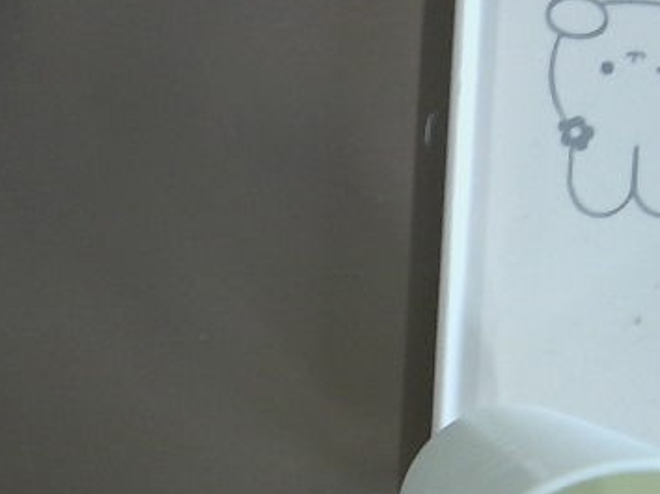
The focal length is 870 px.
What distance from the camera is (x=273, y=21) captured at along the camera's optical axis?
9.49 inches

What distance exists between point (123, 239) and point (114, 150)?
2.5cm

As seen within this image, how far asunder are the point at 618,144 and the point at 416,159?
0.199ft

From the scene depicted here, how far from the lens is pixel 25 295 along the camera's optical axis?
0.799ft

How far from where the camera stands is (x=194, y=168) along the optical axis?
0.244m

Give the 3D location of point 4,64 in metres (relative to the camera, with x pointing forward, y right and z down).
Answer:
(0.236, -0.089, -0.050)

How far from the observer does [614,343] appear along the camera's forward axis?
10.25 inches

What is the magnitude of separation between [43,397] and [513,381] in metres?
0.135

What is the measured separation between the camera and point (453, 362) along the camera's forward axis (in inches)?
9.94

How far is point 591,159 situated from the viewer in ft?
0.832

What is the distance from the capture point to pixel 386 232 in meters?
0.251

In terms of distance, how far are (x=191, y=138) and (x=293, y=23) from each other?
4.4 cm

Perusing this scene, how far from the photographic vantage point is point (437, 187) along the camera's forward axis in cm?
25.1

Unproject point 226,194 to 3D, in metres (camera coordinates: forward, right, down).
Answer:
(0.245, -0.029, -0.015)

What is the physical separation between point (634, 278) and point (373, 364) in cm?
8.2

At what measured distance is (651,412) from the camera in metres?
0.264

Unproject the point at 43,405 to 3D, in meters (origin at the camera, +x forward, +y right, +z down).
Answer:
(0.248, -0.080, 0.044)

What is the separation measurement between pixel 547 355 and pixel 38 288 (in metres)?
0.148
